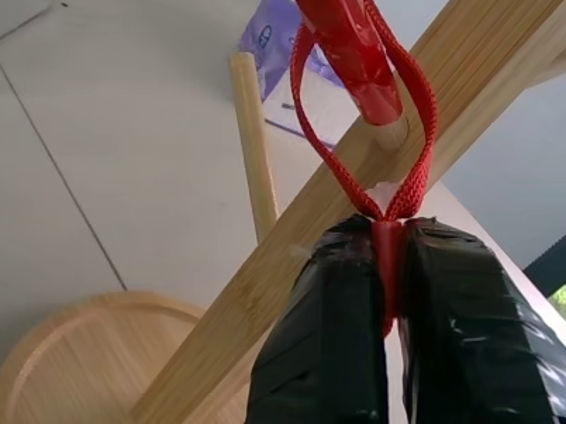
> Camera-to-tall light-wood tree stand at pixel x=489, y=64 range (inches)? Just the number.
4.7
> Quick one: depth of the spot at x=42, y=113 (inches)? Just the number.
12.9
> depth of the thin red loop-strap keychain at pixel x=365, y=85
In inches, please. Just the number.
3.9
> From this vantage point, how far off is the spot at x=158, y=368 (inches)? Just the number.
9.5
